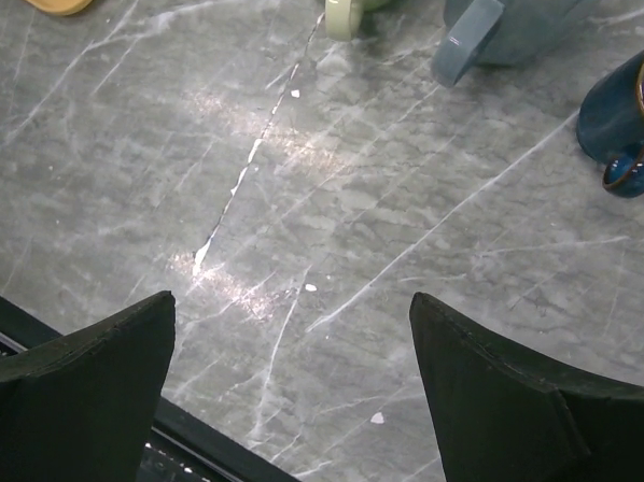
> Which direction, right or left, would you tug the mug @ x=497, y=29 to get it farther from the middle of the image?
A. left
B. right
B. right
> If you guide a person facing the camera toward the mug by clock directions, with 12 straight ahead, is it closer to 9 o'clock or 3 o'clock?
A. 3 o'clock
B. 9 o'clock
B. 9 o'clock
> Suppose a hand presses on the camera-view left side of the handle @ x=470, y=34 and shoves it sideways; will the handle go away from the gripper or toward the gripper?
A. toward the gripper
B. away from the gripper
B. away from the gripper
